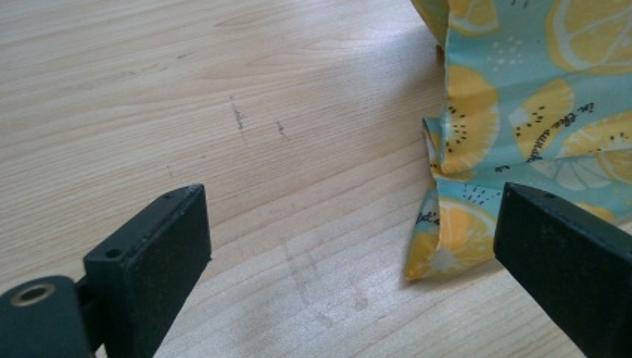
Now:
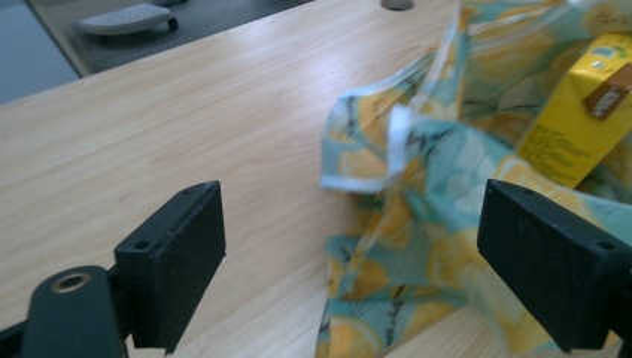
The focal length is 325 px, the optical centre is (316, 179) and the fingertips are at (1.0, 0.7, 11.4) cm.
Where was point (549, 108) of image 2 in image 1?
out of view
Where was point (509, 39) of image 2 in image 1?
out of view
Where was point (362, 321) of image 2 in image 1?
[484, 211]
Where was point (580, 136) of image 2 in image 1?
out of view
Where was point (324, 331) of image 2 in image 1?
[424, 221]
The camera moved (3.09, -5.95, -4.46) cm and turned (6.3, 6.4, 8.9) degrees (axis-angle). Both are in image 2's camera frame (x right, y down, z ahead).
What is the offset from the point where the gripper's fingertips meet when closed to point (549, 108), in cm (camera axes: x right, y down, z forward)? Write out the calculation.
Same point in image 1: out of view, so can't triangulate
Depth by eye ≈ 18.7 cm
Right of the camera ≈ 13.6 cm
Down from the camera ≈ -4.1 cm
Offset = (right, down, depth) - fingertips = (13.6, -4.1, 18.7) - (1.0, 0.7, 11.4) = (12.6, -4.8, 7.3) cm
Between the fingers? no
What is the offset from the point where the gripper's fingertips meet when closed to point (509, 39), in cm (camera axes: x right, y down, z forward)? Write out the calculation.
Same point in image 1: out of view, so can't triangulate
Depth by eye ≈ 20.3 cm
Right of the camera ≈ 12.2 cm
Down from the camera ≈ -8.8 cm
Offset = (right, down, depth) - fingertips = (12.2, -8.8, 20.3) - (1.0, 0.7, 11.4) = (11.2, -9.5, 8.9) cm
Between the fingers? no
